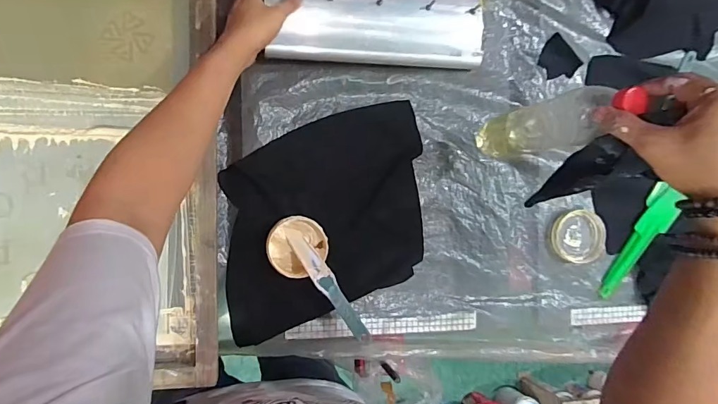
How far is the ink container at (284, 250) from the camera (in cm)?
61.9
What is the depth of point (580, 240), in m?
0.701
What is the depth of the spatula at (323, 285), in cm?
58.2
